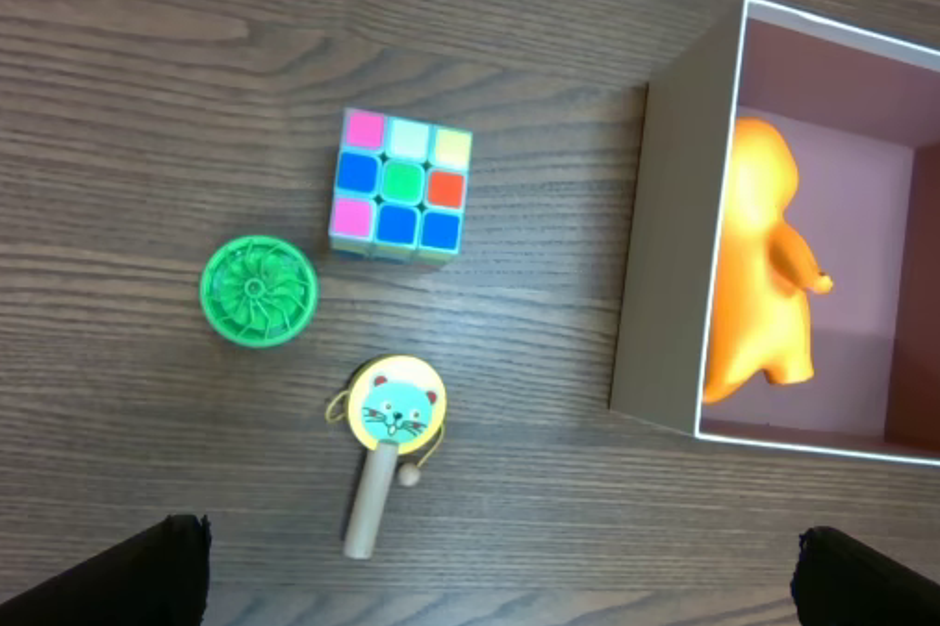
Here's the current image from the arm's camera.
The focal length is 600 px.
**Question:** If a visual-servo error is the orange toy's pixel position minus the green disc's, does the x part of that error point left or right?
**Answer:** right

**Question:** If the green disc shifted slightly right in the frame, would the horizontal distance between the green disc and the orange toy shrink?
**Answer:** yes

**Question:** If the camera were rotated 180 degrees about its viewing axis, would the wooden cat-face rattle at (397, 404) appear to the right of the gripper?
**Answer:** yes

